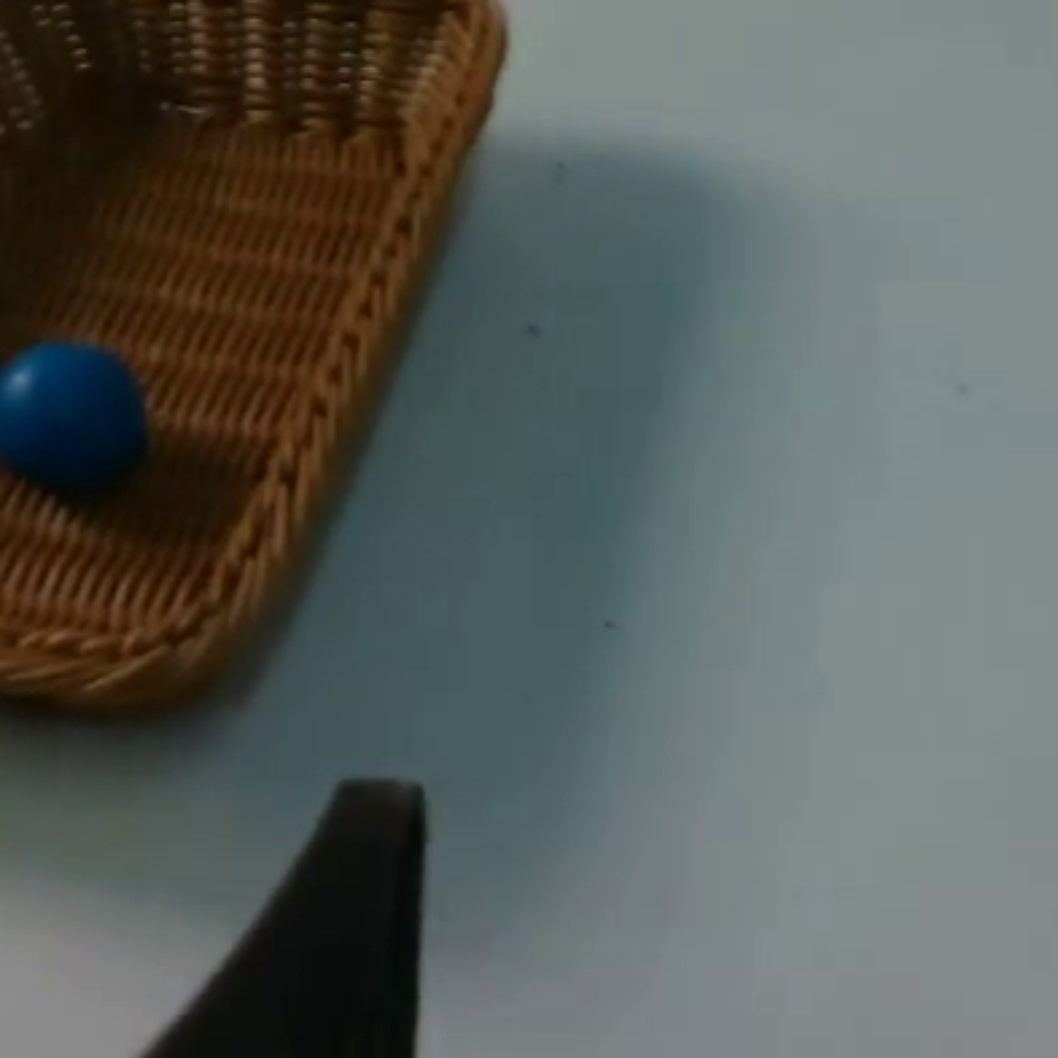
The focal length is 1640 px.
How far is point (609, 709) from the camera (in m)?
0.45
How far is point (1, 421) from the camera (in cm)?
47.1
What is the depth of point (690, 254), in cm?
55.8
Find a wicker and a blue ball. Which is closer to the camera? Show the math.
Wicker: at (176, 149), depth ≈ 58.8 cm
Blue ball: at (68, 424), depth ≈ 46.7 cm
Comparison: 46.7 < 58.8
Closer to the camera: blue ball
